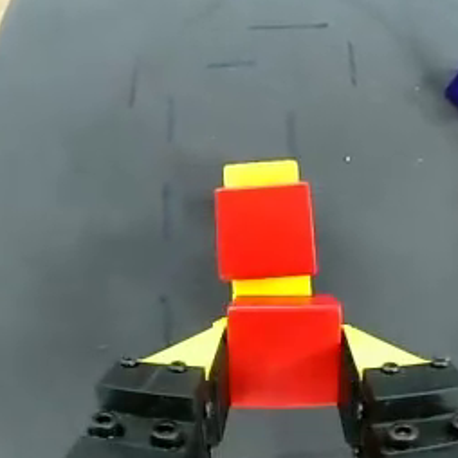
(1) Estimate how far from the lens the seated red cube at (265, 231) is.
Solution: 11.8cm
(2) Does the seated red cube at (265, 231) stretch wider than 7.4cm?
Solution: Nope
